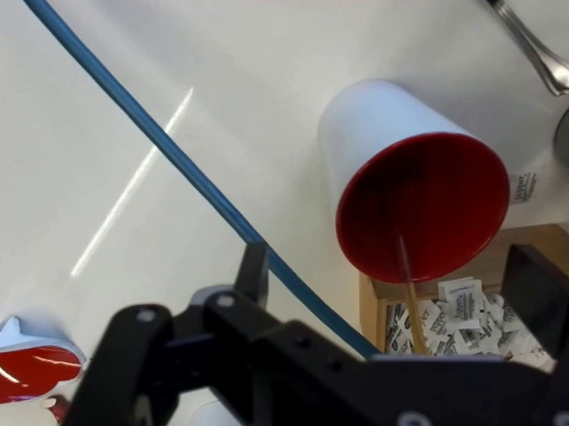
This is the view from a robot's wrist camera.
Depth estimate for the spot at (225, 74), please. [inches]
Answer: 11.0
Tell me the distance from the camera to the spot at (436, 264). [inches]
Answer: 10.0
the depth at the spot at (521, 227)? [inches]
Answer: 14.7
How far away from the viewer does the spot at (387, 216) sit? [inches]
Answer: 11.6
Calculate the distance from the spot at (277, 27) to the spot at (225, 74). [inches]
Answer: 1.7
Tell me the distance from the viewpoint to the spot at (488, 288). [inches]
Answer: 12.6
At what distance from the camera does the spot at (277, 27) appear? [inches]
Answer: 10.5
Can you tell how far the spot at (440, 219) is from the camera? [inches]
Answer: 10.5
